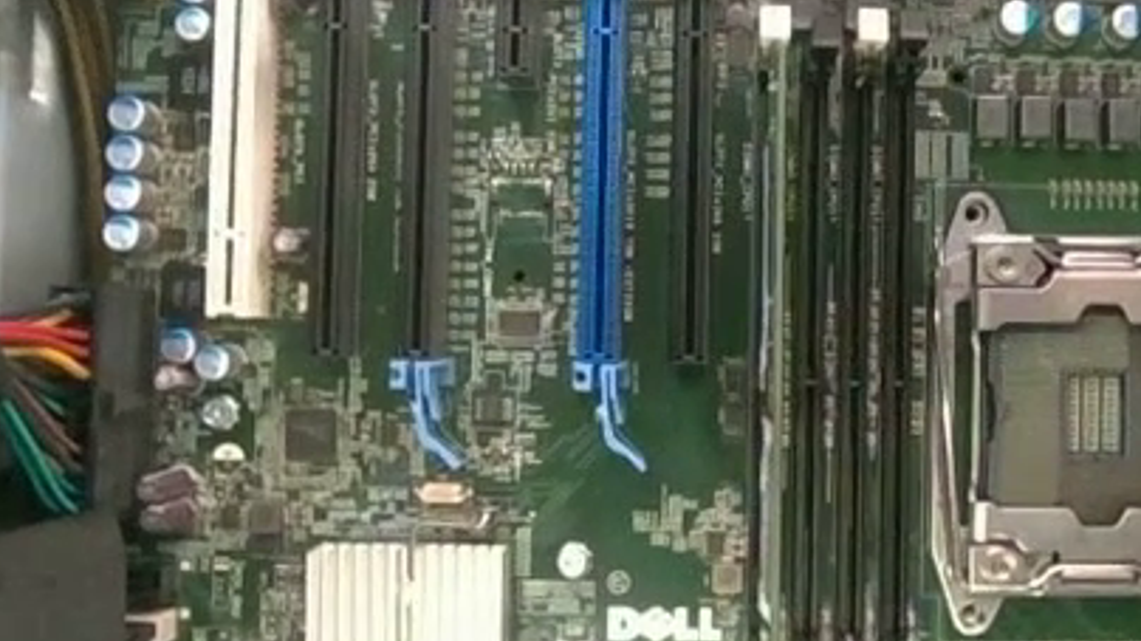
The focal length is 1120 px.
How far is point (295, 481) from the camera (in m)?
0.257
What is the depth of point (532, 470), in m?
0.258
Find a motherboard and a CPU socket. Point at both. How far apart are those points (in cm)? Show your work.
Motherboard: pixel (868, 235), depth ≈ 26.1 cm
CPU socket: pixel (1088, 360), depth ≈ 26.0 cm
Difference across the image ≈ 5.9 cm
Depth difference = 26.1 - 26.0 = 0.1 cm
Total distance = √(difference across the image² + depth difference²) = √(5.9² + 0.1²) = 5.9 cm
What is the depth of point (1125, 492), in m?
0.259
